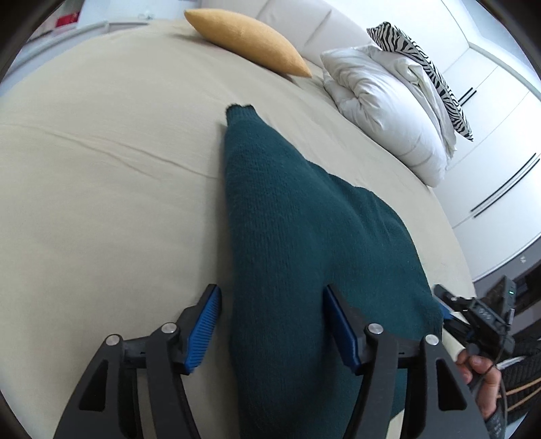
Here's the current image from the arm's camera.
the beige bed at (101,203) observed depth - 4.0 inches.
the point at (337,215) or the teal sweater at (298,243) in front - The teal sweater at (298,243).
the teal sweater at (298,243)–the point at (182,342) distance - 3.0 inches.
